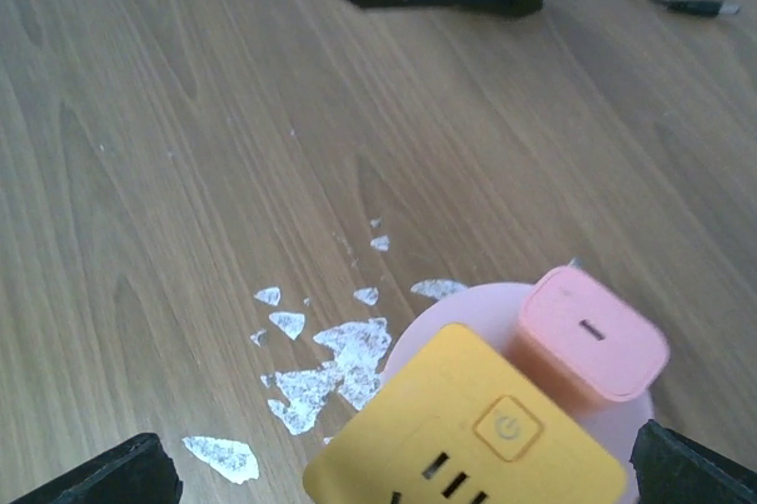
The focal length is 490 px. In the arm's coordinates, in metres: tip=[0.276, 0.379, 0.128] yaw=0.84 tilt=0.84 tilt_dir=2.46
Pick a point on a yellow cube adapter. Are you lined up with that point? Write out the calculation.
Yellow cube adapter: at (463, 483)
Where the gripper would land if lowered vertically: (411, 464)
Offset right in the image ≈ 0.012 m
Offset up in the image ≈ -0.004 m
Image right, in the arm's axes = (cos(yaw), sin(yaw)) = (cos(0.84), sin(0.84)) = (0.667, 0.745)
Image up, in the arm's axes = (-sin(yaw), cos(yaw)) = (-0.745, 0.667)
Move = offset right × image right + offset up × image up = 0.012 × (0.667, 0.745) + (-0.004) × (-0.745, 0.667) = (0.011, 0.006) m
Target = tip + move = (0.276, 0.379) + (0.011, 0.006) = (0.287, 0.385) m
Length of the move = √(0.011² + 0.006²) = 0.013 m
Lined up (within 0.02 m)? 0.013 < 0.02, so yes
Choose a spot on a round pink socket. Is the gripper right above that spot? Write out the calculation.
Round pink socket: at (488, 308)
Where the gripper would land if lowered vertically: (411, 464)
Offset right in the image ≈ 0.028 m
Offset up in the image ≈ 0.059 m
Image right, in the arm's axes = (cos(yaw), sin(yaw)) = (cos(0.84), sin(0.84)) = (0.667, 0.745)
Image up, in the arm's axes = (-sin(yaw), cos(yaw)) = (-0.745, 0.667)
Move = offset right × image right + offset up × image up = 0.028 × (0.667, 0.745) + 0.059 × (-0.745, 0.667) = (-0.025, 0.060) m
Target = tip + move = (0.276, 0.379) + (-0.025, 0.060) = (0.251, 0.439) m
Length of the move = √((-0.025)² + 0.060²) = 0.065 m
Lined up (within 0.02 m)? 0.065 ≥ 0.02, so no
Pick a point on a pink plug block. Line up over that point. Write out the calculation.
Pink plug block: at (593, 354)
Where the gripper would land if lowered vertically: (411, 464)
Offset right in the image ≈ 0.053 m
Offset up in the image ≈ 0.030 m
Image right, in the arm's axes = (cos(yaw), sin(yaw)) = (cos(0.84), sin(0.84)) = (0.667, 0.745)
Image up, in the arm's axes = (-sin(yaw), cos(yaw)) = (-0.745, 0.667)
Move = offset right × image right + offset up × image up = 0.053 × (0.667, 0.745) + 0.030 × (-0.745, 0.667) = (0.013, 0.059) m
Target = tip + move = (0.276, 0.379) + (0.013, 0.059) = (0.289, 0.438) m
Length of the move = √(0.013² + 0.059²) = 0.060 m
Lined up to begin with (within 0.02 m)? 0.060 ≥ 0.02, so no
